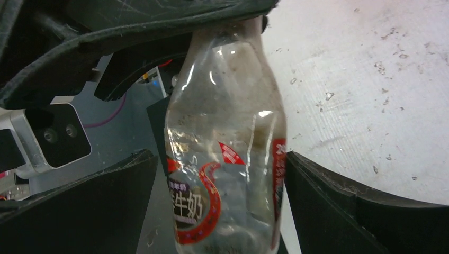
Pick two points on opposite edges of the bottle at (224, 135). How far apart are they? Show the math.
Actual span: about 5.7 cm
Edges: (165, 135), (285, 135)
Apparent span = 285 - 165 = 120 px
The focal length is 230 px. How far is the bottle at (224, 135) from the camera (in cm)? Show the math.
Depth = focal length * actual span / apparent span = 230 * 5.7 / 120 = 10.9 cm
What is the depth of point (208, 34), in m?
0.104
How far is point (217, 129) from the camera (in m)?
0.104
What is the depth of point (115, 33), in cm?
8.8
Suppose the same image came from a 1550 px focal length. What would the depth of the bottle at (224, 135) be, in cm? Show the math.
Depth = focal length * actual span / apparent span = 1550 * 5.7 / 120 = 73.6 cm
